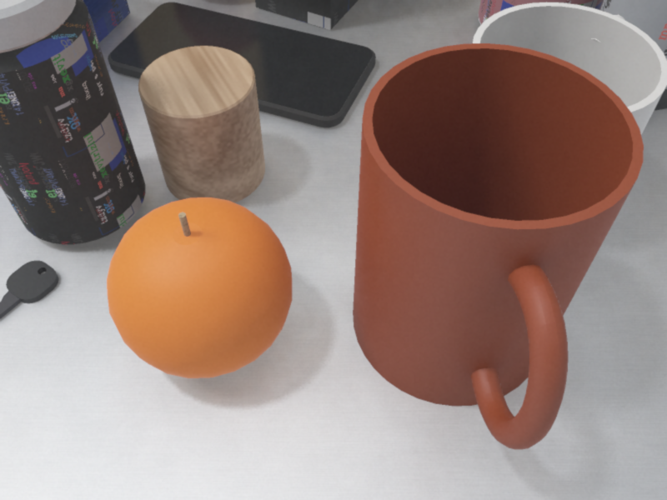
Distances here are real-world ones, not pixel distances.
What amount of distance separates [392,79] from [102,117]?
5.03 inches

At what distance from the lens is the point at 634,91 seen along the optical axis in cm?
27.9

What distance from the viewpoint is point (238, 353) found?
0.229 metres

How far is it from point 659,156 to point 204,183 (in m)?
0.243

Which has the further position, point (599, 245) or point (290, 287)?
point (290, 287)

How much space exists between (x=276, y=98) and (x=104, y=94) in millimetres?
118

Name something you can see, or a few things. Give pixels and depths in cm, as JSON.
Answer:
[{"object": "mug", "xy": [470, 266], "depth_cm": 18.2}, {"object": "phone", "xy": [274, 52], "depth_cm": 38.6}]

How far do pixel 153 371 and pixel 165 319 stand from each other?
57 millimetres

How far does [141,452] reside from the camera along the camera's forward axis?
0.792 feet

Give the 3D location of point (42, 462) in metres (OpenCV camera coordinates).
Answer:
(-0.110, 0.080, 0.239)

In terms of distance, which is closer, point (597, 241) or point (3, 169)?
point (597, 241)

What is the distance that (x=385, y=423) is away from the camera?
0.816ft

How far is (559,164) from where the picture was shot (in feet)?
0.767

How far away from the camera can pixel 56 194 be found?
0.886 feet

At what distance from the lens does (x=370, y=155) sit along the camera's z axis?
18.5 cm

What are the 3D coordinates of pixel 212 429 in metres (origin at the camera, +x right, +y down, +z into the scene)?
(-0.047, 0.070, 0.247)

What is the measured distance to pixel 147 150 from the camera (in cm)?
34.4

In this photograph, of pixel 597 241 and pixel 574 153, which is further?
pixel 574 153
